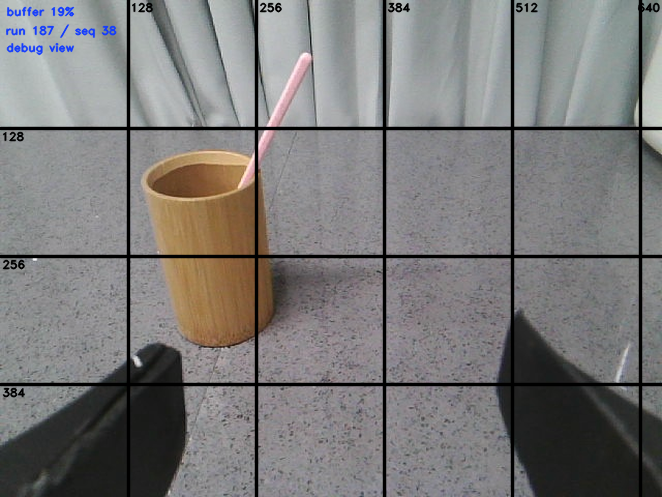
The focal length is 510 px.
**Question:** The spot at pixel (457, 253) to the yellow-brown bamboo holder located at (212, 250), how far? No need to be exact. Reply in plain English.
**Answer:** distance from the spot at pixel (457, 253) to the yellow-brown bamboo holder located at (212, 250) is roughly 250 millimetres

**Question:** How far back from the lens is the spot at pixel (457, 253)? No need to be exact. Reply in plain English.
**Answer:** The spot at pixel (457, 253) has a depth from the camera of 493 millimetres.

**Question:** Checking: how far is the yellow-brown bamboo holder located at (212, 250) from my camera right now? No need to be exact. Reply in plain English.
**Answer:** The z-distance from the camera to the yellow-brown bamboo holder located at (212, 250) is 349 millimetres.

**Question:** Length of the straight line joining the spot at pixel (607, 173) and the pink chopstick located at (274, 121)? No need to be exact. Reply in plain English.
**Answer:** The distance of the spot at pixel (607, 173) from the pink chopstick located at (274, 121) is about 468 millimetres.

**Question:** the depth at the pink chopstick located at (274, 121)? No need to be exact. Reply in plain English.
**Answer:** From the viewpoint of this photo, the pink chopstick located at (274, 121) is 339 millimetres away.

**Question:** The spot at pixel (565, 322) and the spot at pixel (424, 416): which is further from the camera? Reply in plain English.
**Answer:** When the spot at pixel (565, 322) and the spot at pixel (424, 416) are compared by camera distance, the farther is the spot at pixel (565, 322).

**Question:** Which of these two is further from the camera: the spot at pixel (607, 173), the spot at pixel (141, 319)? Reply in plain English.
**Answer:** Seen from the camera, of the spot at pixel (607, 173) and the spot at pixel (141, 319) the further one is the spot at pixel (607, 173).

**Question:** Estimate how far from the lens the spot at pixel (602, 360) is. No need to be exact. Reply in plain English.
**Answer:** The camera's distance to the spot at pixel (602, 360) comes out to 372 millimetres.

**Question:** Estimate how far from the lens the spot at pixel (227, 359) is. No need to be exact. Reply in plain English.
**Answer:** The spot at pixel (227, 359) is at a depth of 387 millimetres.

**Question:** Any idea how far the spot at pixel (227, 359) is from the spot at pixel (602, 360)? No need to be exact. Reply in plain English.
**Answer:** distance from the spot at pixel (227, 359) to the spot at pixel (602, 360) is roughly 276 millimetres

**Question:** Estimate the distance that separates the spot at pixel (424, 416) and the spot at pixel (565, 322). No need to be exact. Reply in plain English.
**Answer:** The spot at pixel (424, 416) and the spot at pixel (565, 322) sit about 151 millimetres from each other.

